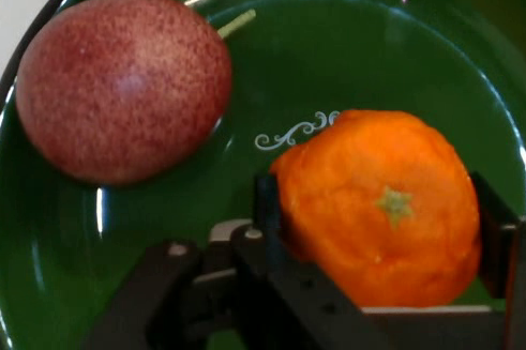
estimated width of the speckled reddish-purple passion fruit at (123, 86):
65 mm
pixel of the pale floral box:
pale floral box not found
